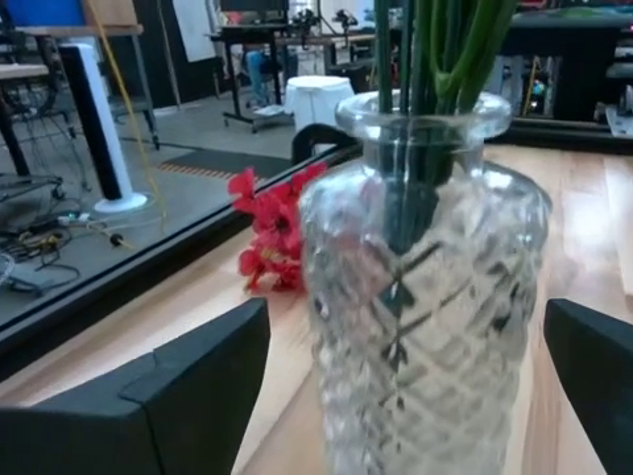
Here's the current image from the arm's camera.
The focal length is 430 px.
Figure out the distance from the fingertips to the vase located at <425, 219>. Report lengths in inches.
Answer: approx. 1.6 inches
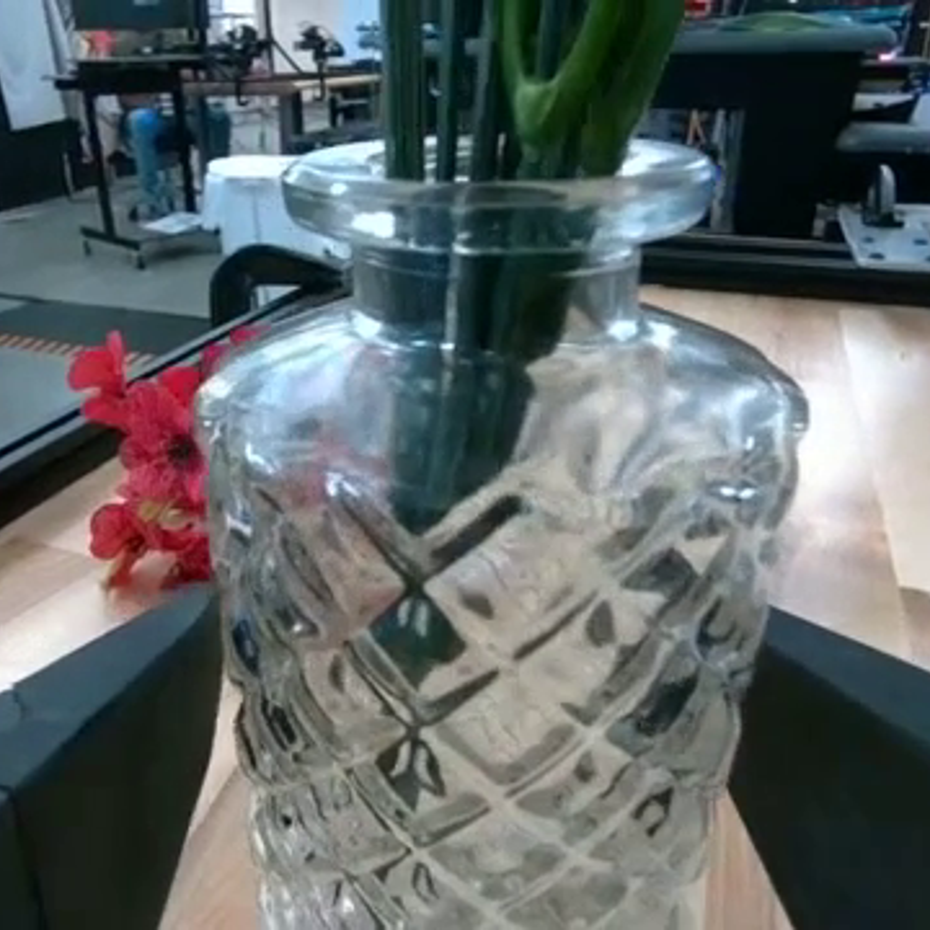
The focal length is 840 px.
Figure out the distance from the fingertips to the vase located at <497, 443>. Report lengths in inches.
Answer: approx. 2.0 inches
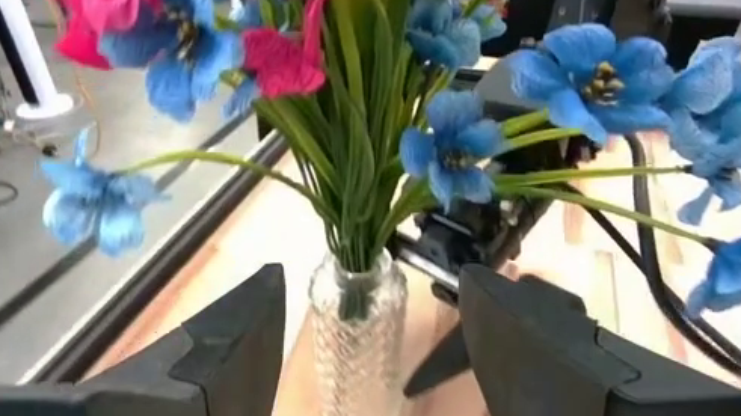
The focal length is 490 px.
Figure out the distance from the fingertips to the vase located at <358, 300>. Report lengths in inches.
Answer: approx. 5.5 inches
